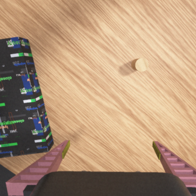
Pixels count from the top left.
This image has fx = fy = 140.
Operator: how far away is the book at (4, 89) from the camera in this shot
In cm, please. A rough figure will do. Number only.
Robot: 30
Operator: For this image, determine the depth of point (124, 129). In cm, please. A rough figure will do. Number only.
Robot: 34
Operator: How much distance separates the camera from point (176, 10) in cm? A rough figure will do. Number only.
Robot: 27
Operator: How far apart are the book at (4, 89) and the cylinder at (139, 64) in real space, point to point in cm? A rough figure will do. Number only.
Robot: 26
